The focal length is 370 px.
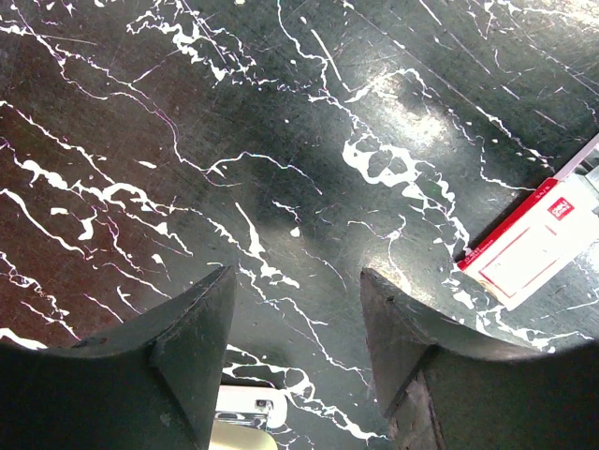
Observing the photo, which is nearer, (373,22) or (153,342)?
(153,342)

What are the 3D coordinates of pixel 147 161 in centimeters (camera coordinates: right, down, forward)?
(-9.0, -3.9, 21.3)

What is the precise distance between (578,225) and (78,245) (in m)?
0.29

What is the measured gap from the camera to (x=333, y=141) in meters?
0.20

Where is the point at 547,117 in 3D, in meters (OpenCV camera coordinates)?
(0.128, -0.057, 0.188)

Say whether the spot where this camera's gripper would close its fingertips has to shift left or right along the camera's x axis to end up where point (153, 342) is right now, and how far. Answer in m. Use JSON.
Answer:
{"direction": "left", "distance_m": 0.028}

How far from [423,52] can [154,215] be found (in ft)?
0.58

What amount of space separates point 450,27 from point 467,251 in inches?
4.74

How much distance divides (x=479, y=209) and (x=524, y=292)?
0.05 m

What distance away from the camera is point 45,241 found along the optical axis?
0.771 feet

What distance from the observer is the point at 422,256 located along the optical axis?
0.22m

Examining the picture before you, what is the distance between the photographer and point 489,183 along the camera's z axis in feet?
0.66

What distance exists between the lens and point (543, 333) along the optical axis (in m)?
0.23

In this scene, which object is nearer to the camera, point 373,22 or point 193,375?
point 193,375

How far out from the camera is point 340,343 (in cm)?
23.9

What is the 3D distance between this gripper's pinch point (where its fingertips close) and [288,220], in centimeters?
7.2

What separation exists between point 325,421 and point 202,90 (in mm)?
233

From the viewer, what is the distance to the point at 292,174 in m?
0.21

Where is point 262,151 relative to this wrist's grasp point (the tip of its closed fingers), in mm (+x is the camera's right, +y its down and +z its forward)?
(-20, -63, 56)

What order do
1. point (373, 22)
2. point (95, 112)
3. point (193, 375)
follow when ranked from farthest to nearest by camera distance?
point (95, 112) → point (373, 22) → point (193, 375)

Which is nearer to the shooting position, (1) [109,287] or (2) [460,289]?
(2) [460,289]

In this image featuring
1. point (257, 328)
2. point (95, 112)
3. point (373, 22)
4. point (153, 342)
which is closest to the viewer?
point (153, 342)

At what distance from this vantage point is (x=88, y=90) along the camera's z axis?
203 millimetres

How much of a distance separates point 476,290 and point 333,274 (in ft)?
0.29

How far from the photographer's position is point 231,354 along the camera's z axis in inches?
9.81

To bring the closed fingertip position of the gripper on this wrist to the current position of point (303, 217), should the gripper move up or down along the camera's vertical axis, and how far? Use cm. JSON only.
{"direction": "up", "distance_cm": 2.6}

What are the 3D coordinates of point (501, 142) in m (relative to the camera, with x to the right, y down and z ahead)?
(0.107, -0.046, 0.193)
